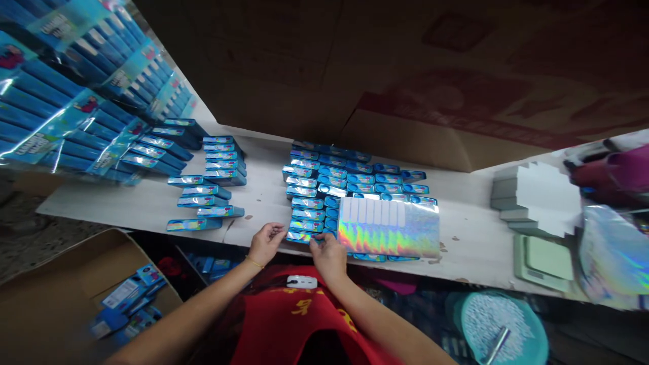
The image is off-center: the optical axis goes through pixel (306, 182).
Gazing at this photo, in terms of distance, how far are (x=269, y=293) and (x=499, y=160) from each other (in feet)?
2.972

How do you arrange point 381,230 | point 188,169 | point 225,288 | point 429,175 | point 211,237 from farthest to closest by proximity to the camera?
point 429,175 → point 188,169 → point 211,237 → point 381,230 → point 225,288

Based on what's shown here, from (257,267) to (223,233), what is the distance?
205mm

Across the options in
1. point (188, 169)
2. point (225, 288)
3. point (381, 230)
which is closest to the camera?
point (225, 288)

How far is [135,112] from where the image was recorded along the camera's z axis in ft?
1.293

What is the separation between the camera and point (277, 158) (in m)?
0.567

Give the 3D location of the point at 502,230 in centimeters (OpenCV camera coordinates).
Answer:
(68.2, 22.2, 55.1)

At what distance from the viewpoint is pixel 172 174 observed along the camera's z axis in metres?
0.473

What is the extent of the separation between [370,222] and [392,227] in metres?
0.054

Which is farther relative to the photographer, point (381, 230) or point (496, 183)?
point (496, 183)

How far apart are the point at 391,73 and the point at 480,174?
66.7 cm

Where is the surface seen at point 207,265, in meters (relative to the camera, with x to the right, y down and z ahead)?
(-0.461, 0.514, 0.735)

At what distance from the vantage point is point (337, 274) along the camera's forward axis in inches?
11.05

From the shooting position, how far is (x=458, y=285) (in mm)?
744

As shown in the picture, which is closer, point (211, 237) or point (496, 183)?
point (211, 237)

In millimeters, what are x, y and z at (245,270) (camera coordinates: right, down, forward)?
(-113, 218, 294)

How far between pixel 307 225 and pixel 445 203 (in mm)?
523

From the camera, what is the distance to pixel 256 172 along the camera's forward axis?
53.3cm

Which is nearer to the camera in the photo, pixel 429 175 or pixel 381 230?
pixel 381 230

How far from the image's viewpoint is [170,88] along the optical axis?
465 mm

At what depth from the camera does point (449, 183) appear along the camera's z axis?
0.594 m

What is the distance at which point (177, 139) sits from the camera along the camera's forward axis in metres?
0.473

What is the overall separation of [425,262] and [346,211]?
35.5 centimetres
